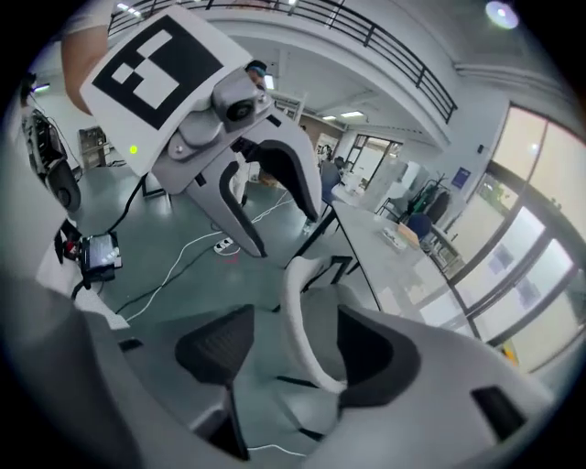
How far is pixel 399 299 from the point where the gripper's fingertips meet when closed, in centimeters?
43.9

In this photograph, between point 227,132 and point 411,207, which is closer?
point 227,132

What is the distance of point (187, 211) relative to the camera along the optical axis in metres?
1.36

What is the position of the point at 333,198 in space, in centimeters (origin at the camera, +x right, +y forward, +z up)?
(53.1, 178.4, 52.1)

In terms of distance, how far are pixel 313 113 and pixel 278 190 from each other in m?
5.29

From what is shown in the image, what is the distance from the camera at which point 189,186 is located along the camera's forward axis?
0.316ft

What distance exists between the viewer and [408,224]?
2.14 meters

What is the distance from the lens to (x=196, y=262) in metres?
0.99

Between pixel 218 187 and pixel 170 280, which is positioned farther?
pixel 170 280

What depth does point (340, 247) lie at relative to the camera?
1.77 meters

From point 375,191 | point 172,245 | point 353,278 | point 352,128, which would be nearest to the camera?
point 172,245

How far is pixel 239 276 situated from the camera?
41.52 inches

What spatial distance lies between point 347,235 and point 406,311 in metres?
0.34

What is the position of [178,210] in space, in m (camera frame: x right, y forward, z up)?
(-1.353, 1.316, 0.312)

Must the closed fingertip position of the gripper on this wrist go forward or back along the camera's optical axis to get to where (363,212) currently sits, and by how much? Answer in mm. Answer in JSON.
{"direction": "forward", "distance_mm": 698}

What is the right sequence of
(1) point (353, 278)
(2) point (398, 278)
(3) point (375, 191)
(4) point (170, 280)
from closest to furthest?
(2) point (398, 278)
(4) point (170, 280)
(1) point (353, 278)
(3) point (375, 191)

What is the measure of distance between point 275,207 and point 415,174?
135.16 inches

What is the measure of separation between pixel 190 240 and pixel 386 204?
3.72m

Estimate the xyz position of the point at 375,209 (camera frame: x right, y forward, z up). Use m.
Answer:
(2.301, 3.533, 0.783)

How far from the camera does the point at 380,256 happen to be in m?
0.49

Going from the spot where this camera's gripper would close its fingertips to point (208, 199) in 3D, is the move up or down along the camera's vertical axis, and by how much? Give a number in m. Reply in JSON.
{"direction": "up", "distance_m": 0.085}

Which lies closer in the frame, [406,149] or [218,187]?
[218,187]

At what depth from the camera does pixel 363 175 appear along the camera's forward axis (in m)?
4.63

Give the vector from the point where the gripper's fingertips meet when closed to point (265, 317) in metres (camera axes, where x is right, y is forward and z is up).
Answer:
(-0.194, 0.783, -0.517)

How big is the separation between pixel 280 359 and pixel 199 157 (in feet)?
3.44

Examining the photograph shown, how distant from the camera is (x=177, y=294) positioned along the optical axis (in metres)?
0.76

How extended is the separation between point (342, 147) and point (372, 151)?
1.87 meters
